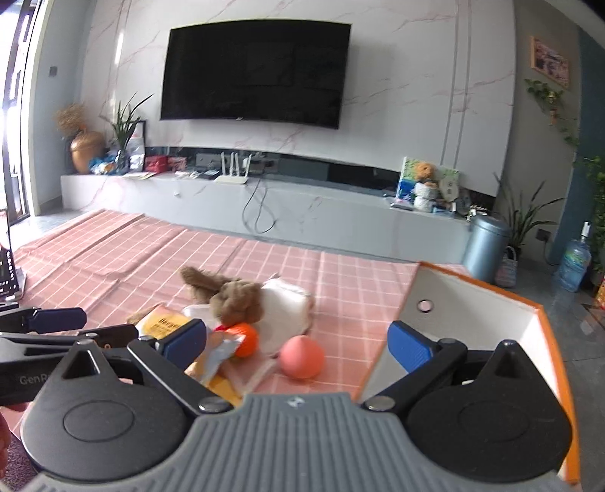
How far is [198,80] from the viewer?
4.805 ft

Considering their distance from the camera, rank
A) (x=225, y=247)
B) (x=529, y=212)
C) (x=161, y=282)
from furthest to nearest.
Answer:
(x=529, y=212)
(x=225, y=247)
(x=161, y=282)

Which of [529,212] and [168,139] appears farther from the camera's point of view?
[168,139]

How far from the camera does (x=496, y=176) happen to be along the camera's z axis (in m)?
1.531

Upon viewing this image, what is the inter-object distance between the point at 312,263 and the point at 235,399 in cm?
36.5

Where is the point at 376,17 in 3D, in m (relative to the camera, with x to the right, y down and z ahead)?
(0.488, -1.476, 1.246)

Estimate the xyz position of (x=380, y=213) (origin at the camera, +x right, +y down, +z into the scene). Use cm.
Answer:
(46.0, -23.4, 153.4)

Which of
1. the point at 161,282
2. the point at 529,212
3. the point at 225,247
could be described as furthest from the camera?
the point at 529,212

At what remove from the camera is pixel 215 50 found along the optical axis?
1371 mm

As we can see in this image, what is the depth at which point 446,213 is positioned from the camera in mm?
1552

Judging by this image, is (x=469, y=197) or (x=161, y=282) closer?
(x=161, y=282)

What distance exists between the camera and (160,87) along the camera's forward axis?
1588 mm

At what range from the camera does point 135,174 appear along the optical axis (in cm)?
168.7

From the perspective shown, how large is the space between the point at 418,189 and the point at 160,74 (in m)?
1.937

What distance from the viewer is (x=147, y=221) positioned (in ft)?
2.305

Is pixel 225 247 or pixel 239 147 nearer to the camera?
pixel 225 247

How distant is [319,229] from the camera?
1.621 meters

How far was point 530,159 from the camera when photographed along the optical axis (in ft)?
4.708

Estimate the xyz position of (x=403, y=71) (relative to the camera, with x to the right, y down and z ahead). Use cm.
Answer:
(64.7, -112.5, 138.2)

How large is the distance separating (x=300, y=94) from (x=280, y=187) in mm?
566

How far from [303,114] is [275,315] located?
4.663 feet

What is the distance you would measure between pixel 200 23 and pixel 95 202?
152.9cm

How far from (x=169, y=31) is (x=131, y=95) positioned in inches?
22.51
